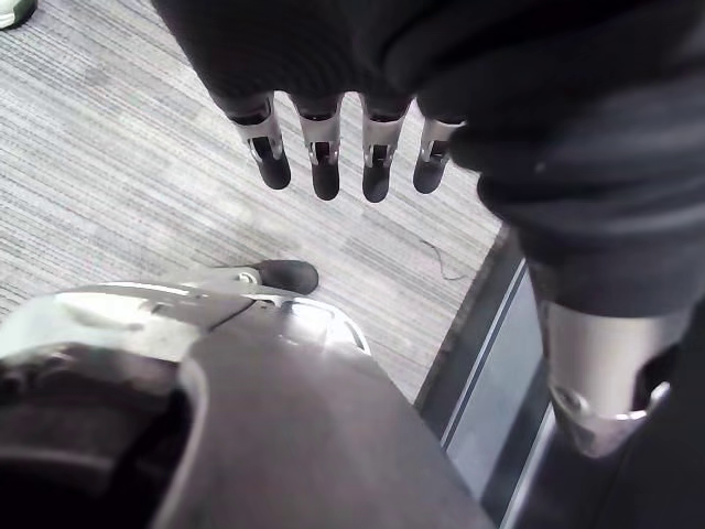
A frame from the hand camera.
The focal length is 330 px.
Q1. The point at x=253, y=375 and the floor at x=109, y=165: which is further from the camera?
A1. floor at x=109, y=165

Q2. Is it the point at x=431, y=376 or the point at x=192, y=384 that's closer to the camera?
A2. point at x=192, y=384

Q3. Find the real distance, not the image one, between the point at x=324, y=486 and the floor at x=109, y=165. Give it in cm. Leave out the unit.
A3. 61.9

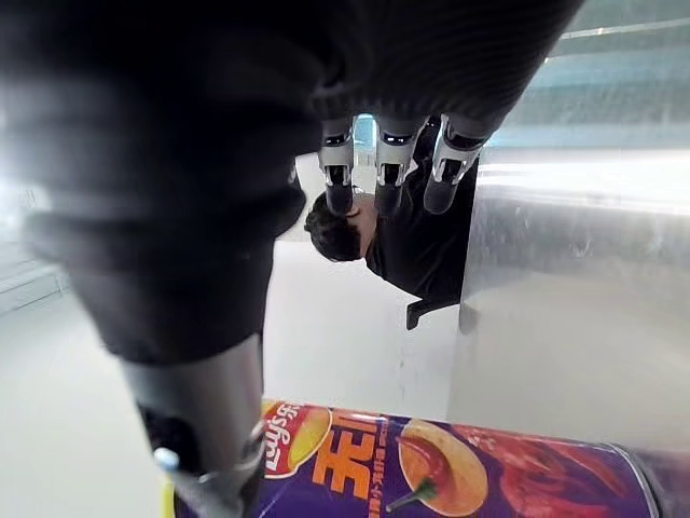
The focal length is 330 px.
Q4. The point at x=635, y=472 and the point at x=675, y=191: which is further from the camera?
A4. point at x=675, y=191

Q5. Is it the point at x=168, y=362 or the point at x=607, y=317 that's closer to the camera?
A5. point at x=168, y=362

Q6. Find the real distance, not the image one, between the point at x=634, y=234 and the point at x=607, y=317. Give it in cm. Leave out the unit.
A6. 5.6

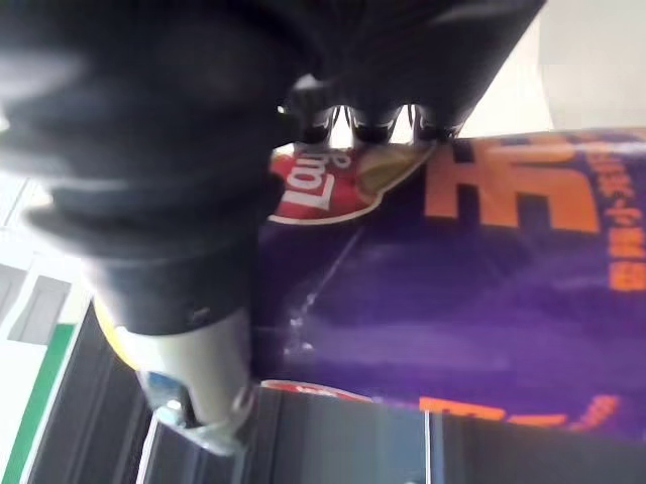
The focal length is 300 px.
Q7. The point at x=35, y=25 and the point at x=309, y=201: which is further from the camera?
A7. point at x=309, y=201

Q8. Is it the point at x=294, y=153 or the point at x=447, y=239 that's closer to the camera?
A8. point at x=447, y=239

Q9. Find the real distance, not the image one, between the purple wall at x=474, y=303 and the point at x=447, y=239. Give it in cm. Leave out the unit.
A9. 1.6

